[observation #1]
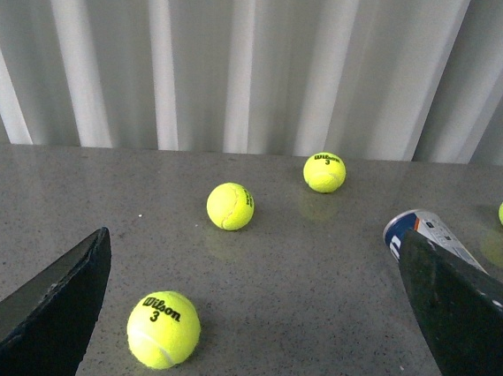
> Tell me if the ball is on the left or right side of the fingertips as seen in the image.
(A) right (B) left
(B) left
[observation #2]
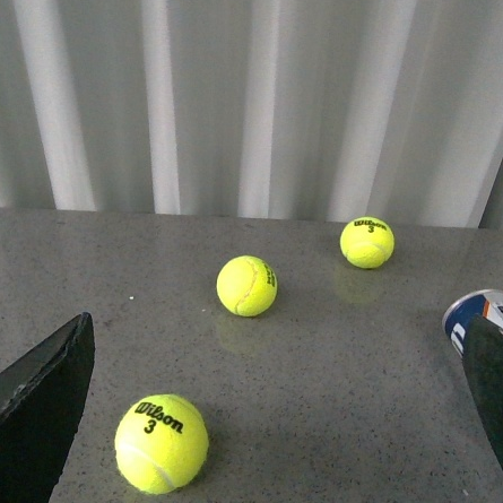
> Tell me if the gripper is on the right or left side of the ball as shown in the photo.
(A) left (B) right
(B) right
